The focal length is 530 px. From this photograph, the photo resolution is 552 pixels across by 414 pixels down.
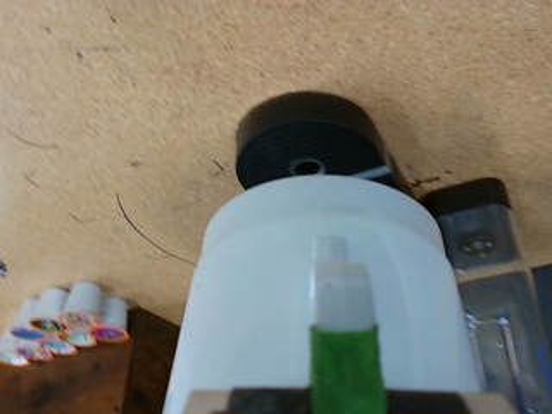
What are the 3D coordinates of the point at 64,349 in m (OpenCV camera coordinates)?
(-0.305, 0.199, 0.736)

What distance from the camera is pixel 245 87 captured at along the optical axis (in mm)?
393

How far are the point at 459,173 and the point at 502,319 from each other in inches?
5.75

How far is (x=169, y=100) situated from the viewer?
405 mm

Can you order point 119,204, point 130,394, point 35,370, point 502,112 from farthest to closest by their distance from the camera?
point 35,370, point 130,394, point 119,204, point 502,112

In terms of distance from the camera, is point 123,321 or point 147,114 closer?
point 147,114

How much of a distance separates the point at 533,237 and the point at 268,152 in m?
0.333

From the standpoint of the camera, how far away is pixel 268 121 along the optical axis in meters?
0.391

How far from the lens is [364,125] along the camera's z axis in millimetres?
401

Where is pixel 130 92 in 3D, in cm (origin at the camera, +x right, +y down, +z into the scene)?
(-11.6, -8.6, 39.9)

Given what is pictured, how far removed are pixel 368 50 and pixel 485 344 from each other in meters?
0.222

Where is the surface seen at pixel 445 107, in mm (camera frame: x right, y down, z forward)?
(125, -76, 410)

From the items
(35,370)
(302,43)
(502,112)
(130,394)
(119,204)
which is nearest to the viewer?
(302,43)

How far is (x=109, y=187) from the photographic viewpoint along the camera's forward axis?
500 millimetres

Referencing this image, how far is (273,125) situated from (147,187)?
0.560 feet

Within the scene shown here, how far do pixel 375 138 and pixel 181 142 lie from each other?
0.161m

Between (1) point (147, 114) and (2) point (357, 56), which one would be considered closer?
(2) point (357, 56)

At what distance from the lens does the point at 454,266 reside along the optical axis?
1.534 ft

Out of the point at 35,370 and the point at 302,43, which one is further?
the point at 35,370

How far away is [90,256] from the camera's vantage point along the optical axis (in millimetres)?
612

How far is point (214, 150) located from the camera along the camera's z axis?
0.455 m

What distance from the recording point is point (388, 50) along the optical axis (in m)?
0.365

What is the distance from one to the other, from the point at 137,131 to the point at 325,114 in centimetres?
15.9
